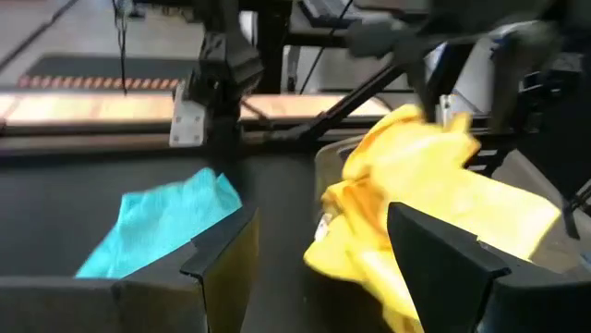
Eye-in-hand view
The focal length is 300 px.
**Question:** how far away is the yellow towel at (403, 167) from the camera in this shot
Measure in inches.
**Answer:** About 10.4 inches

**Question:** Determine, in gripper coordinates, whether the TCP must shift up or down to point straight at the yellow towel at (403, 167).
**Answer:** Down

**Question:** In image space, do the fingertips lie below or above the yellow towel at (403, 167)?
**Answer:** Below

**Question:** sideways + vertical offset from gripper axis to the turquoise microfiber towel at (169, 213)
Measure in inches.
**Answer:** Left: 6.1 inches, down: 4.1 inches

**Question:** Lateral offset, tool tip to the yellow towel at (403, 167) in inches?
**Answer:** Right: 3.2 inches

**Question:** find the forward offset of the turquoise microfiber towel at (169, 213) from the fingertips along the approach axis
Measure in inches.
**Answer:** About 7.9 inches

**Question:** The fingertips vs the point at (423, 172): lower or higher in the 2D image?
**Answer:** Lower

